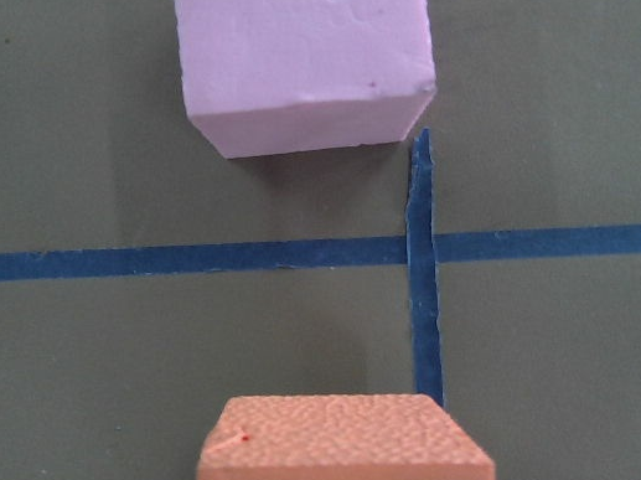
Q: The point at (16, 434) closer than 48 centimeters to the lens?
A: Yes.
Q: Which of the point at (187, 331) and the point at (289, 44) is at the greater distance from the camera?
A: The point at (187, 331).
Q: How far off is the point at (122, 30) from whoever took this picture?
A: 20.2 centimeters.
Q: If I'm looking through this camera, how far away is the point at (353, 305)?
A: 19.8 centimeters.
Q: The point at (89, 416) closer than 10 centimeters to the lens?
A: No.
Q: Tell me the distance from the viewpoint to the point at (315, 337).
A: 19.7 centimeters.
